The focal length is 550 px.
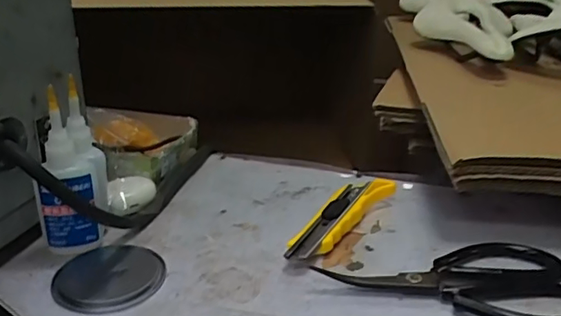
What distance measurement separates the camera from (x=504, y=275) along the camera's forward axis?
408mm

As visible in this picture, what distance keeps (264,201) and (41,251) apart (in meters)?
0.209

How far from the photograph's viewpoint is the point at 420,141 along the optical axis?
655 millimetres

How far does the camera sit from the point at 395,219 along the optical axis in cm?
50.8

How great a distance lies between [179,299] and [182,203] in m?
0.158

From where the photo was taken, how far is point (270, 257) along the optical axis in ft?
1.463

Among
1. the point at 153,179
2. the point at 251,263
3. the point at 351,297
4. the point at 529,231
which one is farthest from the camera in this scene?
the point at 153,179

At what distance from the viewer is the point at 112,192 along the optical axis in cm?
50.0

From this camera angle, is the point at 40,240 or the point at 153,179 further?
the point at 153,179

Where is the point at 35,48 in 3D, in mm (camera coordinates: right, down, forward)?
(-198, -88, 438)

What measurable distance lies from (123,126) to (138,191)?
0.300 ft

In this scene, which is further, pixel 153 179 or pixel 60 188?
pixel 153 179

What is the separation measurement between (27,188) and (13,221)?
1.14 inches

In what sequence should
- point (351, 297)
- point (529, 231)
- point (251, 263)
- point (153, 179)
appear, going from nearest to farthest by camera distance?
point (351, 297) < point (251, 263) < point (529, 231) < point (153, 179)

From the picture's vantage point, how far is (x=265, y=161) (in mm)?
636

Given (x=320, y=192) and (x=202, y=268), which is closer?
(x=202, y=268)

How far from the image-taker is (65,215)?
43.6cm

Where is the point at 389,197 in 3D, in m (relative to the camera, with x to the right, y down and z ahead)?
(0.104, 0.038, 0.531)

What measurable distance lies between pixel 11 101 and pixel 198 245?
18.8 cm

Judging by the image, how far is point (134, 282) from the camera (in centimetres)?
40.5

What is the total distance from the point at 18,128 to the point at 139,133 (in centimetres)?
17.5

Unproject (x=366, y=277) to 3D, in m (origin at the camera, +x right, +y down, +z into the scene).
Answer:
(0.063, 0.088, 0.406)

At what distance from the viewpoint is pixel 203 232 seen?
48.6 centimetres
